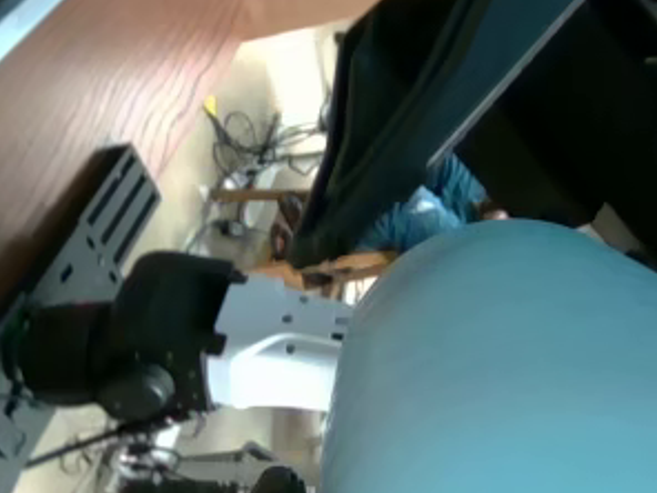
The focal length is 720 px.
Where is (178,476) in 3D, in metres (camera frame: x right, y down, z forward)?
(-0.407, 0.621, 1.936)

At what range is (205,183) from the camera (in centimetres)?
256.2

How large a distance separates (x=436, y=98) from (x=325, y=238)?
0.030 meters

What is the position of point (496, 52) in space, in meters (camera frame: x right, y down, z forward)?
(0.028, -0.032, 0.120)

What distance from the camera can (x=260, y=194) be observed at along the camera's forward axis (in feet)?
8.260

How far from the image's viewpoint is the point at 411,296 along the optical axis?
98 millimetres

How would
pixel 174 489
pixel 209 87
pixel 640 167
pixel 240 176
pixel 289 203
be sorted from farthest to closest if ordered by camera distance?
pixel 240 176 → pixel 289 203 → pixel 174 489 → pixel 209 87 → pixel 640 167

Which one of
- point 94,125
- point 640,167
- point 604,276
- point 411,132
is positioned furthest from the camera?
point 94,125

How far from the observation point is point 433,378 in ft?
0.238

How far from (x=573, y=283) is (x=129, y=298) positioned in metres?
0.344

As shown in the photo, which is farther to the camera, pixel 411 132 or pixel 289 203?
pixel 289 203

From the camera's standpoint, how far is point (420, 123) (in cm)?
11.9

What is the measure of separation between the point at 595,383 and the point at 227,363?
330 mm

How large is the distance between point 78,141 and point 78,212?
0.215 ft

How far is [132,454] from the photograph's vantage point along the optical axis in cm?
195.1

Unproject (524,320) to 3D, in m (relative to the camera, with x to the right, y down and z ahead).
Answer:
(0.021, 0.008, 0.077)

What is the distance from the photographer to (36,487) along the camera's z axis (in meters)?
1.695

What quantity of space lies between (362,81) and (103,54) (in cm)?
51.8

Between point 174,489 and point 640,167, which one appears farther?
point 174,489

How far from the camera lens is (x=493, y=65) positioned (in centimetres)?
12.0

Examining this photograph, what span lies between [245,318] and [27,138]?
0.781 ft

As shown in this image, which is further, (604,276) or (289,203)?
(289,203)

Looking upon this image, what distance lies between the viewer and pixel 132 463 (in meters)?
1.951
